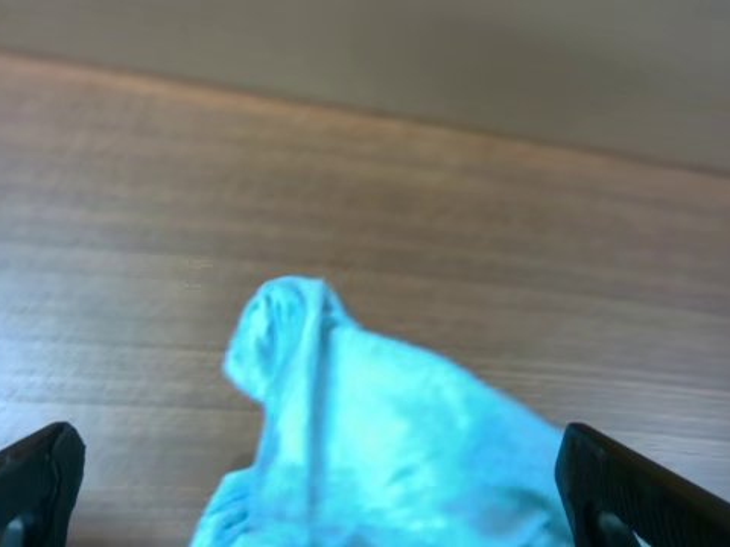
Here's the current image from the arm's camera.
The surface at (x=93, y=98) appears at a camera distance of 256 mm.
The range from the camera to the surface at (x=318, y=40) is 241 mm.
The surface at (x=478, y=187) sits 289 mm from the camera.
